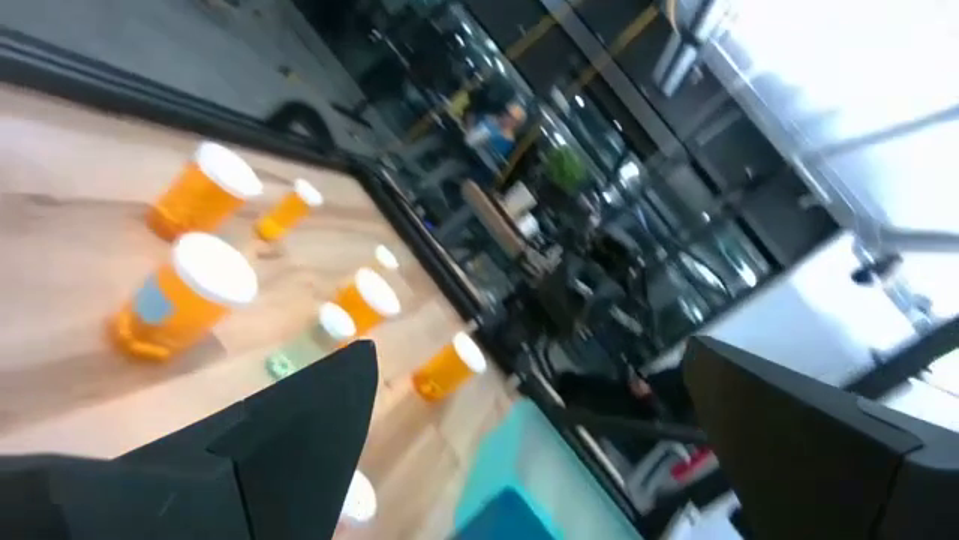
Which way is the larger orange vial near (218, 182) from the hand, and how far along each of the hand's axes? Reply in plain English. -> From the current fingertip position, the larger orange vial near (218, 182) is reached by moving 7.3 inches left, 0.2 inches up and 8.7 inches forward.
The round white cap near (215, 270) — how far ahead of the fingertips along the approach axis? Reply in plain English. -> The approach depth from the fingertips to the round white cap near (215, 270) is about 5.3 inches.
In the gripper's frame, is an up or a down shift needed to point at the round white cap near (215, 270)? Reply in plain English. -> In the gripper's own frame, pointing straight at the round white cap near (215, 270) requires the gripper to move down.
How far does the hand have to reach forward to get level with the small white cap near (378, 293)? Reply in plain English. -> Looking down the gripper's axis, the fingertips are behind the small white cap near (378, 293) by 10.6 inches.
